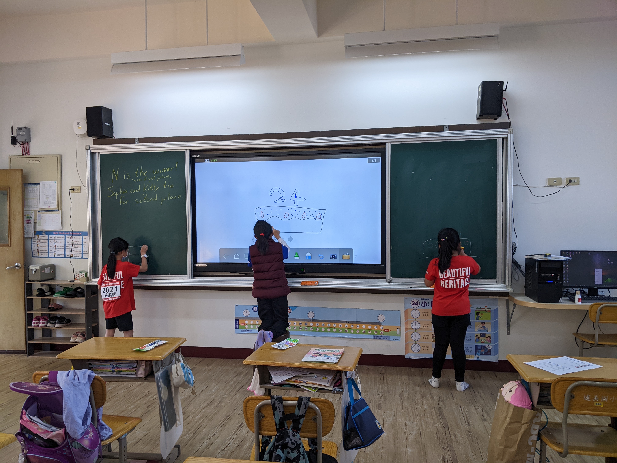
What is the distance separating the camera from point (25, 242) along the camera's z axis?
189 inches

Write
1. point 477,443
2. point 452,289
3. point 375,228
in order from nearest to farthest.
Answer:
point 477,443
point 452,289
point 375,228

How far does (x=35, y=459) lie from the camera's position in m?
1.85

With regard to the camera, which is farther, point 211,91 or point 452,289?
point 211,91

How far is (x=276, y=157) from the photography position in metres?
4.16

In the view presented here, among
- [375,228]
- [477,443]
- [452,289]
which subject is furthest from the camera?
[375,228]

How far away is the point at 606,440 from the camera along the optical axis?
1.95 m

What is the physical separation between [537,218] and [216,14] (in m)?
3.93

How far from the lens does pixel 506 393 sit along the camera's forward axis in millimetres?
2127

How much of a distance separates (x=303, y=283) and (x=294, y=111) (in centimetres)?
182

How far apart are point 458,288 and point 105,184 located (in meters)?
3.93

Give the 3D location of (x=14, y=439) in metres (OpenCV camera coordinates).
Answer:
(-1.39, 0.99, 1.85)

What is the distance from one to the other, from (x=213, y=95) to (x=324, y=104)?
126 cm

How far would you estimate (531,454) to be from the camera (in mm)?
2043

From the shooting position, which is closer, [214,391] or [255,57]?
[214,391]

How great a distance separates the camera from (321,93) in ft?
13.4

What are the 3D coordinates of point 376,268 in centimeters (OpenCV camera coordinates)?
(70, 38, 402)

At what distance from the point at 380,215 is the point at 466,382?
1758mm

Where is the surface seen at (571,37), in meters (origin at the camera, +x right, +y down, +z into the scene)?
(2.50, -1.84, 3.71)

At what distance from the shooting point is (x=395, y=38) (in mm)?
3381

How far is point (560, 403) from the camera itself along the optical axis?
1859 mm

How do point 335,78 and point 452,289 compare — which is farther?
point 335,78

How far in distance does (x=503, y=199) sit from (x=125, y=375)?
3.49m
